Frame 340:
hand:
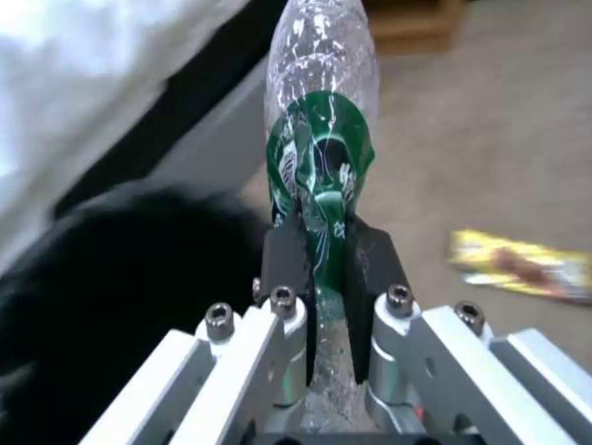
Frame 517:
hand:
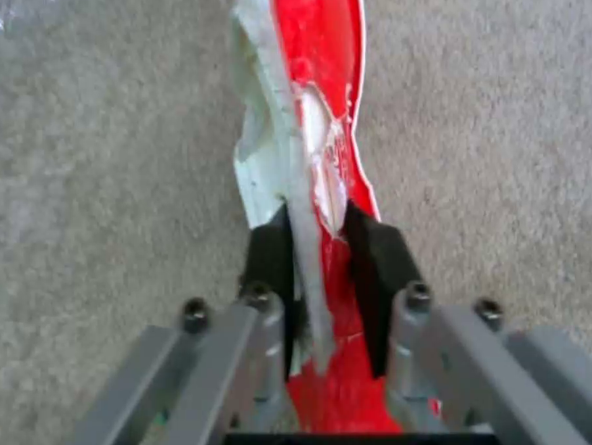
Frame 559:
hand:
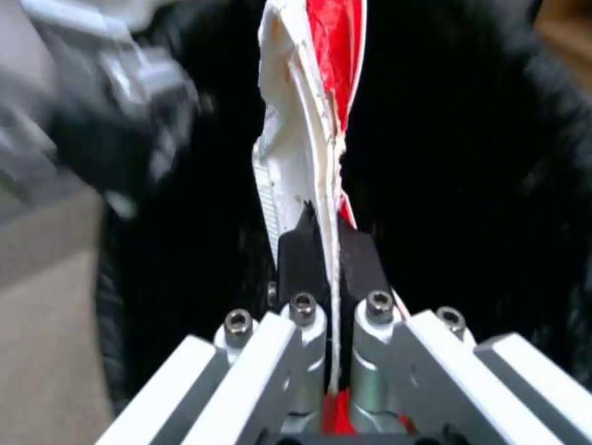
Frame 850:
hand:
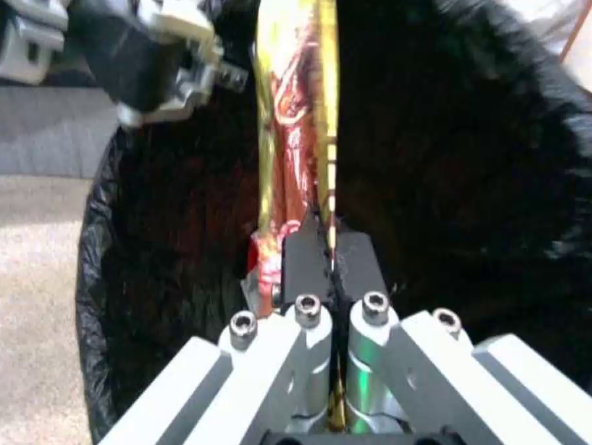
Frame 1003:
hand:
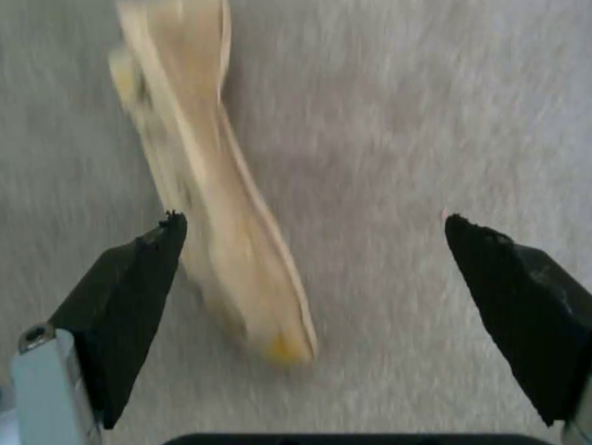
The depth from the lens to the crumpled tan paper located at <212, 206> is 6.6 inches.
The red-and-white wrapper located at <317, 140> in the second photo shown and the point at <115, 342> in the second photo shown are 4.3 inches apart.
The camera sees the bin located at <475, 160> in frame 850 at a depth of 8.5 inches.
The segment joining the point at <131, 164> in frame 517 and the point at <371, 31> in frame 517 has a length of 5.6 inches.
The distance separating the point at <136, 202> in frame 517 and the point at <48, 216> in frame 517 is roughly 1.5 inches.
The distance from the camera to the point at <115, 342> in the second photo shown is 5.4 inches.
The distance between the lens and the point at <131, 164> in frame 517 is 6.0 inches.
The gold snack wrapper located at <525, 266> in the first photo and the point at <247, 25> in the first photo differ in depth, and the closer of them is the gold snack wrapper located at <525, 266> in the first photo.
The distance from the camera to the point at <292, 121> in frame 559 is 4.9 inches.
